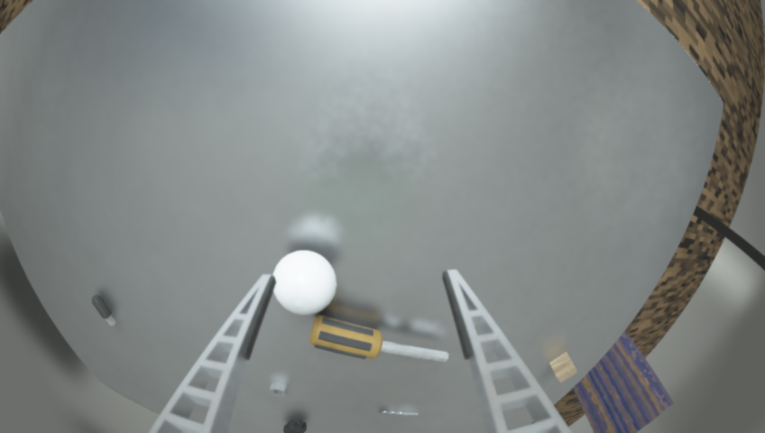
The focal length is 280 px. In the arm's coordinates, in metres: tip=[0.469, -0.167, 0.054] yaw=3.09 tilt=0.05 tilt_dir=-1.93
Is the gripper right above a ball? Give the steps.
Ball: at (304, 282)
Going straight down, the gripper lands at: (361, 205)
Offset right in the picture ≈ -0.035 m
Offset up in the picture ≈ -0.031 m
Picture right, in the arm's axes = (cos(yaw), sin(yaw)) = (cos(3.09), sin(3.09)) = (-0.999, 0.052)
Picture up, in the arm's axes = (-sin(yaw), cos(yaw)) = (-0.052, -0.999)
Move = offset right · picture right + offset up · picture up = -0.035 · (-0.999, 0.052) + (-0.031) · (-0.052, -0.999) = (0.037, 0.029) m
Target = tip + move = (0.469, -0.167) + (0.037, 0.029) = (0.506, -0.138) m
Distance to move = √(0.037² + 0.029²) = 0.047 m
Lined up (within 0.02 m)? 0.047 ≥ 0.02, so no
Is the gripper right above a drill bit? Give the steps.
Drill bit: at (400, 413)
Going straight down, the gripper lands at: (361, 205)
Offset right in the picture ≈ 0.030 m
Offset up in the picture ≈ -0.317 m
Picture right, in the arm's axes = (cos(yaw), sin(yaw)) = (cos(3.09), sin(3.09)) = (-0.999, 0.052)
Picture up, in the arm's axes = (-sin(yaw), cos(yaw)) = (-0.052, -0.999)
Move = offset right · picture right + offset up · picture up = 0.030 · (-0.999, 0.052) + (-0.317) · (-0.052, -0.999) = (-0.013, 0.318) m
Target = tip + move = (0.469, -0.167) + (-0.013, 0.318) = (0.456, 0.151) m
Distance to move = √((-0.013)² + 0.318²) = 0.318 m
Lined up (within 0.02 m)? 0.318 ≥ 0.02, so no
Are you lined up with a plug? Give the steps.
Plug: at (103, 309)
Going straight down, the gripper lands at: (361, 205)
Offset right in the picture ≈ -0.357 m
Offset up in the picture ≈ -0.125 m
Picture right, in the arm's axes = (cos(yaw), sin(yaw)) = (cos(3.09), sin(3.09)) = (-0.999, 0.052)
Picture up, in the arm's axes = (-sin(yaw), cos(yaw)) = (-0.052, -0.999)
Move = offset right · picture right + offset up · picture up = -0.357 · (-0.999, 0.052) + (-0.125) · (-0.052, -0.999) = (0.363, 0.106) m
Target = tip + move = (0.469, -0.167) + (0.363, 0.106) = (0.832, -0.061) m
Distance to move = √(0.363² + 0.106²) = 0.378 m
Lined up (within 0.02 m)? 0.378 ≥ 0.02, so no
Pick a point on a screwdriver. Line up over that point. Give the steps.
Screwdriver: at (362, 341)
Going straight down, the gripper lands at: (361, 205)
Offset right in the picture ≈ -0.006 m
Offset up in the picture ≈ -0.108 m
Picture right, in the arm's axes = (cos(yaw), sin(yaw)) = (cos(3.09), sin(3.09)) = (-0.999, 0.052)
Picture up, in the arm's axes = (-sin(yaw), cos(yaw)) = (-0.052, -0.999)
Move = offset right · picture right + offset up · picture up = -0.006 · (-0.999, 0.052) + (-0.108) · (-0.052, -0.999) = (0.012, 0.108) m
Target = tip + move = (0.469, -0.167) + (0.012, 0.108) = (0.481, -0.059) m
Distance to move = √(0.012² + 0.108²) = 0.109 m
Lined up to begin with (within 0.02 m)? 0.109 ≥ 0.02, so no
